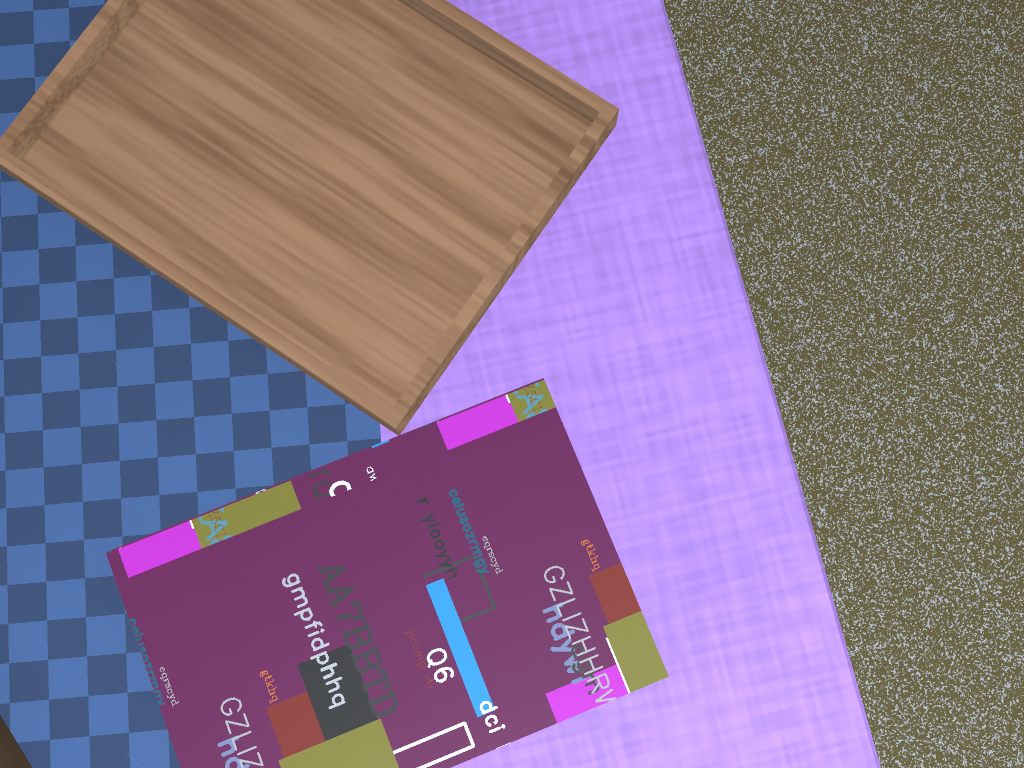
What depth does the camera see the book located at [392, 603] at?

The book located at [392, 603] sits about 62.8 centimetres away.

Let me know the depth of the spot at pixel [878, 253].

I'd estimate 153.7 centimetres.

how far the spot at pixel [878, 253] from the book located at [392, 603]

Just about 103.0 centimetres.

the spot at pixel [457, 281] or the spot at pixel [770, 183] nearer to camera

The spot at pixel [457, 281] is nearer.

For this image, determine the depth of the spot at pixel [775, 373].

It's roughly 151.1 centimetres from the lens.

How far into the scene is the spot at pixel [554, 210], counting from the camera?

Somewhere near 66.7 centimetres.

